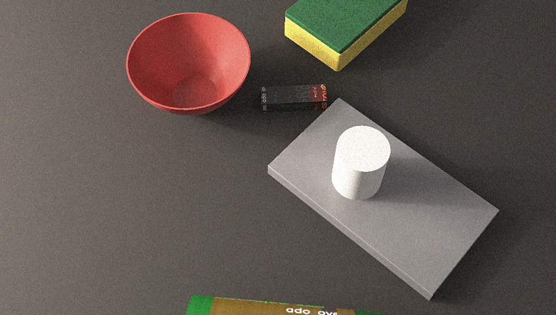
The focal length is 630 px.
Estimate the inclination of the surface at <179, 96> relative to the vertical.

90 degrees.

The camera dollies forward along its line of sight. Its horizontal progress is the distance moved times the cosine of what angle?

60 degrees.

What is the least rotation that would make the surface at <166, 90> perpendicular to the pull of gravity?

50 degrees.

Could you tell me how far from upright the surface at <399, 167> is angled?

90 degrees.

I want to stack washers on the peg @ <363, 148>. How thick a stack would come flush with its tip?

4.7 centimetres.

